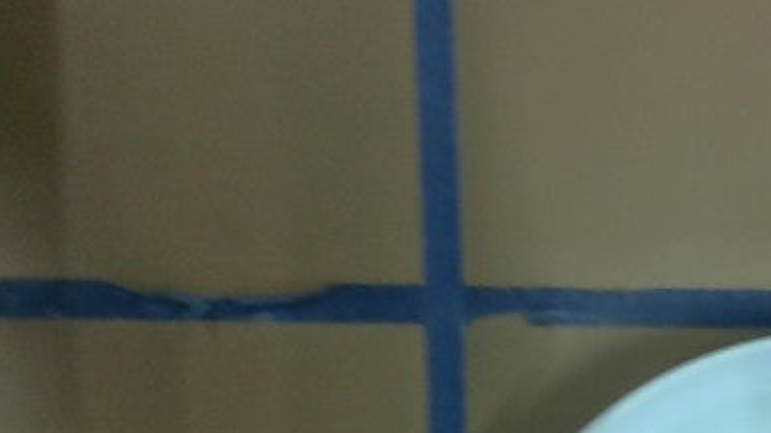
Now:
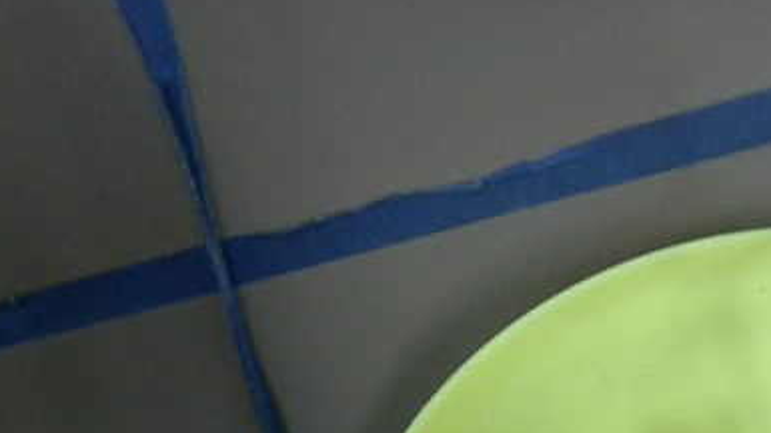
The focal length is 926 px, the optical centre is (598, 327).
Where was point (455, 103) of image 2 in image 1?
out of view
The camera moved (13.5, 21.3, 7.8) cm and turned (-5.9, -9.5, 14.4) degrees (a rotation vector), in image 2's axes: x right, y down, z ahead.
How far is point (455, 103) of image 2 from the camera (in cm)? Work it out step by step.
In image 1: out of view, so can't triangulate
Depth ≈ 19.3 cm
